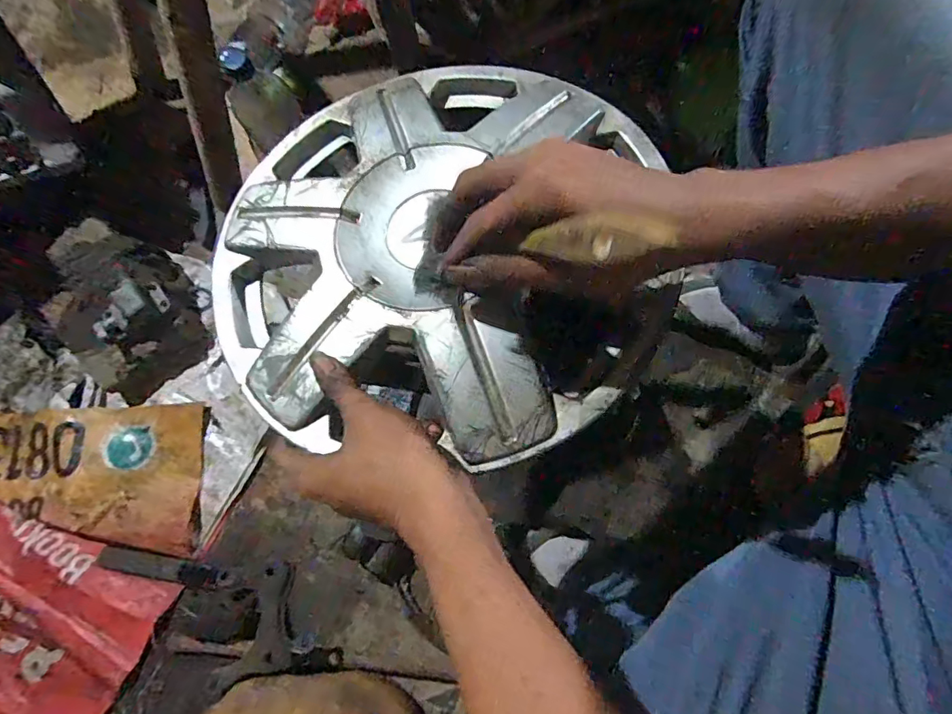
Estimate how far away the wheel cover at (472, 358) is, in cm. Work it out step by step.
Opposite edges: (210, 273), (684, 273)
Real span ≈ 36.3 cm
Span in the image = 684 - 210 = 474 px
Focal length ≈ 490 px
Depth = focal length × real span / span in the image = 490 × 36.3 / 474 = 37.5 cm
